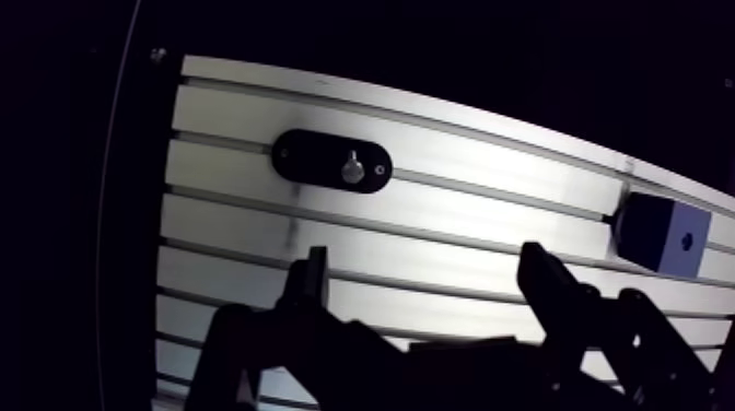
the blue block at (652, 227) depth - 34.7 cm
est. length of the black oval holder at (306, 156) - 10.5 cm
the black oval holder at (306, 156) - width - 4.5 cm
